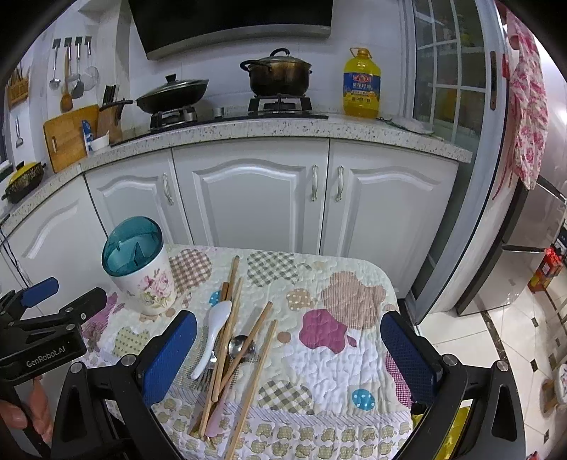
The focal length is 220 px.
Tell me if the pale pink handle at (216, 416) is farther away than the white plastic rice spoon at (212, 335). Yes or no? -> No.
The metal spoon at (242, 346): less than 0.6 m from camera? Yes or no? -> Yes.
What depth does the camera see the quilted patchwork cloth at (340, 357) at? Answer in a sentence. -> It's roughly 0.280 m from the lens.
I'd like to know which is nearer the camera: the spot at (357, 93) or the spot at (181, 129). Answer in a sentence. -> The spot at (181, 129) is closest.
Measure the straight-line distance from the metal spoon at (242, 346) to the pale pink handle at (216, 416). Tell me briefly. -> About 0.108 m.
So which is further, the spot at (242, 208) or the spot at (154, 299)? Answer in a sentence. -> It's the spot at (242, 208).
